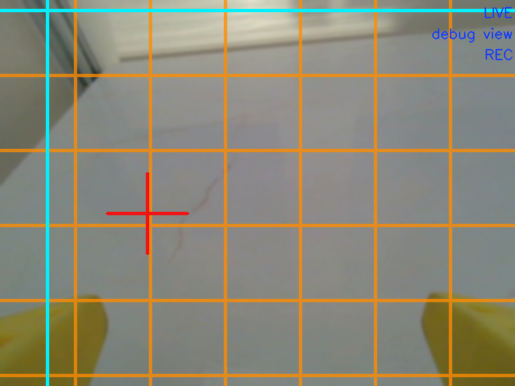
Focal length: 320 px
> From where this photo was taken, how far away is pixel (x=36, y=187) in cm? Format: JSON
{"result_cm": 27.4}
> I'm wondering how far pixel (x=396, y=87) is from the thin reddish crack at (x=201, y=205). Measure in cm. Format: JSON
{"result_cm": 21.9}
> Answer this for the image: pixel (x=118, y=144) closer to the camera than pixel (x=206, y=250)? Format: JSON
{"result": false}
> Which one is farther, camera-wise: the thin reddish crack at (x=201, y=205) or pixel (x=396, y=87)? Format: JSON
{"result": "pixel (x=396, y=87)"}
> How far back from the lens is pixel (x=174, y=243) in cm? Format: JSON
{"result_cm": 21.0}
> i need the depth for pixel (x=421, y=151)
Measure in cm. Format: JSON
{"result_cm": 23.7}
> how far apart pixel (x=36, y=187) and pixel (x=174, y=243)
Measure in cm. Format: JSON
{"result_cm": 15.6}
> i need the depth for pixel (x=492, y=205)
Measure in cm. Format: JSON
{"result_cm": 19.5}
